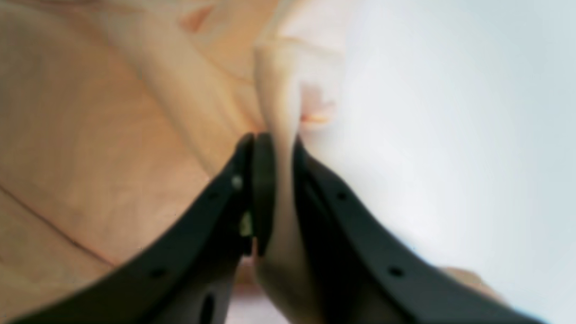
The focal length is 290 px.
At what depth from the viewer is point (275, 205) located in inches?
3.67

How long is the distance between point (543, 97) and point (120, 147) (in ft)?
0.887

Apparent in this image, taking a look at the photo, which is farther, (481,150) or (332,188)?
(481,150)

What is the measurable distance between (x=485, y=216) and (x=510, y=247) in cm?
2.1

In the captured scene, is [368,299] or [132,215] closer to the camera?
[368,299]

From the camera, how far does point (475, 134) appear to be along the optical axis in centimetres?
17.7

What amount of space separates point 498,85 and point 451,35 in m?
0.040

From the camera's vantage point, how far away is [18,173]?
0.225 m

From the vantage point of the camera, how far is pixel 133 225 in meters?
0.204

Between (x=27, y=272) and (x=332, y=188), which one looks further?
(x=27, y=272)

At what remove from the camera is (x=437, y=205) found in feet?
0.593

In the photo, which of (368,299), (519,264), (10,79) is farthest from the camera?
(10,79)

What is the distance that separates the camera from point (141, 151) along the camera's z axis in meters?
0.204

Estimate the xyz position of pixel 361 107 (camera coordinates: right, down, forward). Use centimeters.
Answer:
(4.7, -3.5, 19.1)

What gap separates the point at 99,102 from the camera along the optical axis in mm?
213

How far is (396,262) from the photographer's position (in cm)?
6.1

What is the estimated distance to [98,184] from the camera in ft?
0.683

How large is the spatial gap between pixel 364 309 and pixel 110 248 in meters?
0.205

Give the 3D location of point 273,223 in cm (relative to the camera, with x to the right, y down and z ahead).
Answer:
(-0.5, 2.0, 9.4)

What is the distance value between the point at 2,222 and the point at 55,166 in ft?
0.228

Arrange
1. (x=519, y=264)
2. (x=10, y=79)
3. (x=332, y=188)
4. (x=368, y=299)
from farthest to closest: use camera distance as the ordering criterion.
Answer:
1. (x=10, y=79)
2. (x=519, y=264)
3. (x=332, y=188)
4. (x=368, y=299)

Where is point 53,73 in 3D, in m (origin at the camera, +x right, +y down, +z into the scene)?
(-0.186, -0.070, 0.225)

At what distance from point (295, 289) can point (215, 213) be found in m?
0.042
